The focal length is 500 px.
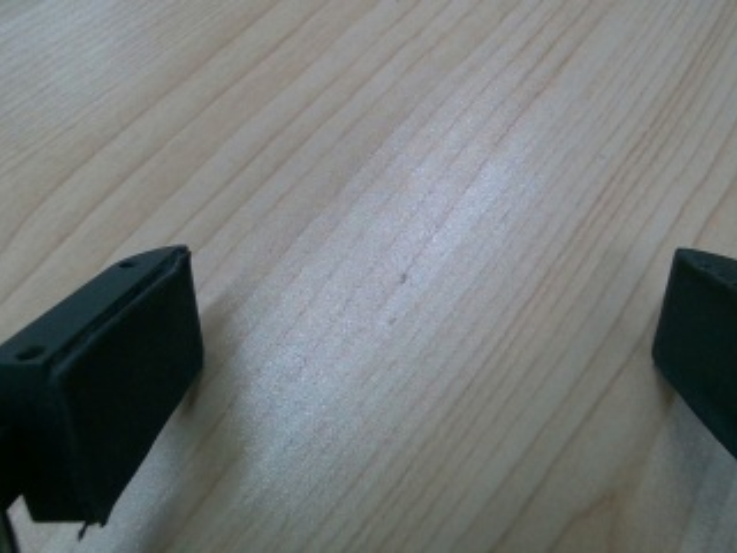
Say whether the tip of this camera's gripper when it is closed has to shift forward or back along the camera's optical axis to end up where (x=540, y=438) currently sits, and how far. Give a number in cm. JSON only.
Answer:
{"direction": "back", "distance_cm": 1.8}

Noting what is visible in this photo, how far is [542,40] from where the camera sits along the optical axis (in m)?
0.132

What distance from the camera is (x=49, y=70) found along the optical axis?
0.432 feet

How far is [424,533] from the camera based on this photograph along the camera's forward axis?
87mm

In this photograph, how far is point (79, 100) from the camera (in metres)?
0.127

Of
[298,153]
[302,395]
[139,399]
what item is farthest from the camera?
[298,153]

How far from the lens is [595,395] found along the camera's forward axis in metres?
0.095

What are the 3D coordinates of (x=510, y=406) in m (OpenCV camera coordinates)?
(0.027, 0.025, 0.095)

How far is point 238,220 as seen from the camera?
0.113m

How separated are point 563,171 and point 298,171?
0.062m

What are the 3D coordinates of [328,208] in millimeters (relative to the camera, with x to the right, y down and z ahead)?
(-9, -15, 113)

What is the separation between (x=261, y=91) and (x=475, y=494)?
4.12 inches

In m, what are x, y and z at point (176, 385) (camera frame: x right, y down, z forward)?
(-0.031, 0.018, 0.082)

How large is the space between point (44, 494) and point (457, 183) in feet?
0.305

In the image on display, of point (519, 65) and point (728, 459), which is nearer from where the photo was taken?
point (728, 459)

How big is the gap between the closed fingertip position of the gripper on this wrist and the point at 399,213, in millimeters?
19

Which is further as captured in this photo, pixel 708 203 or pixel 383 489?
pixel 708 203

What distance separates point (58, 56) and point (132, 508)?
0.114 metres

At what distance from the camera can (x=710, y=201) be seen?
0.366 feet

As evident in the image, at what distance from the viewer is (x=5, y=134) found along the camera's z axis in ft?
0.405

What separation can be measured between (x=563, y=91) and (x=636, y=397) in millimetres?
77

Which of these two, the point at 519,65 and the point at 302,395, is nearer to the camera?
the point at 302,395

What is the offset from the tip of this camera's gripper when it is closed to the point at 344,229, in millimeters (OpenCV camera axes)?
(-21, -12, 0)

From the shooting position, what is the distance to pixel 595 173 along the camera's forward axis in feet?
0.377

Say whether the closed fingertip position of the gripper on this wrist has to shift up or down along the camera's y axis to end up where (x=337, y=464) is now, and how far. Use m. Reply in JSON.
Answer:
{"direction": "down", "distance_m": 0.032}

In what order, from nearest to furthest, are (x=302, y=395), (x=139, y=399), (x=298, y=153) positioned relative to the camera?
(x=139, y=399), (x=302, y=395), (x=298, y=153)
